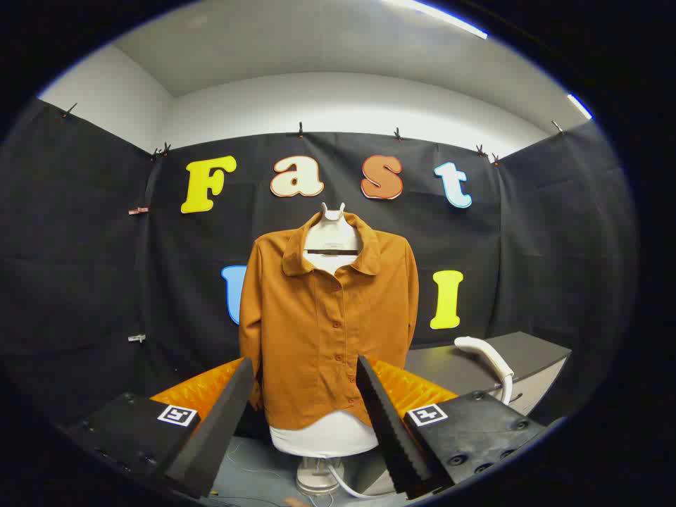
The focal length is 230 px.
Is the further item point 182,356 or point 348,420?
point 182,356

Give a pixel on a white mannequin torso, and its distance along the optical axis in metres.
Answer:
(322,435), 0.363 metres

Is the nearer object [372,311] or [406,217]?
[372,311]

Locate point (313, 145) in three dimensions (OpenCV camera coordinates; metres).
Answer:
(-0.101, -0.604, 1.005)

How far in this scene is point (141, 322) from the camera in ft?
2.65

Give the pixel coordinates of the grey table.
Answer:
[528,352]

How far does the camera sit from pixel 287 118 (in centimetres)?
105.6

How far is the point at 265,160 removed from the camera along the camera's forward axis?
0.98 metres

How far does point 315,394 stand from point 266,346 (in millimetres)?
183

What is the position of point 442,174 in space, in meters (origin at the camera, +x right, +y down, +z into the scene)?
(0.558, -0.470, 1.059)

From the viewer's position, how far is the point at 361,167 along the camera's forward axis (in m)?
1.02

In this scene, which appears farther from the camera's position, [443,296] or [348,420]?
[443,296]

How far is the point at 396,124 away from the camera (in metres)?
1.11

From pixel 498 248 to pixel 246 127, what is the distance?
1.60 metres

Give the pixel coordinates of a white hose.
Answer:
(353, 492)

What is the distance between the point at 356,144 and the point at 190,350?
143.2 cm

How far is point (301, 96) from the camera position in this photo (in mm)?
1082

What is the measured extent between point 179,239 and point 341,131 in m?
1.04

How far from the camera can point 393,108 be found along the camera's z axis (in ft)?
3.71

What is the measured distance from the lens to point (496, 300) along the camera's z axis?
41.75 inches

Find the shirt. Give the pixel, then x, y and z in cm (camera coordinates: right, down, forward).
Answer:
(331, 331), at (-1.2, 20.6, 50.6)
